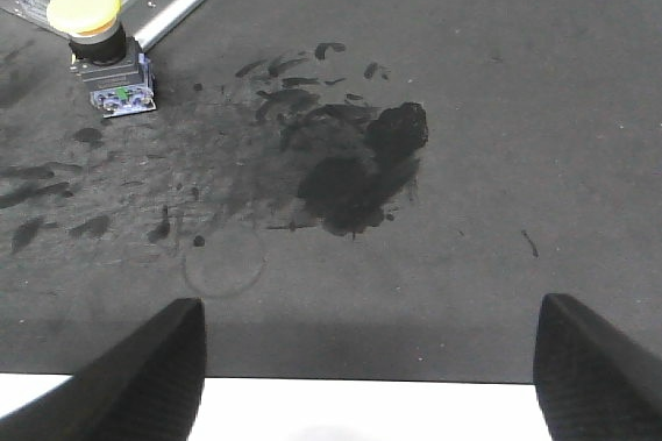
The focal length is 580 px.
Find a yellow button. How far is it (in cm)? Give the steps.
Location: (86, 6)
Endpoints: (48, 8), (119, 8)
Apparent size = 119 - 48 = 71 px
Real size ≈ 3.7 cm
Distance from the camera = focal length · real size / apparent size = 580 · 3.7 / 71 = 30.2 cm
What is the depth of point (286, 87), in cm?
38.6
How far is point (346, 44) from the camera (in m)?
0.408
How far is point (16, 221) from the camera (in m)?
0.332
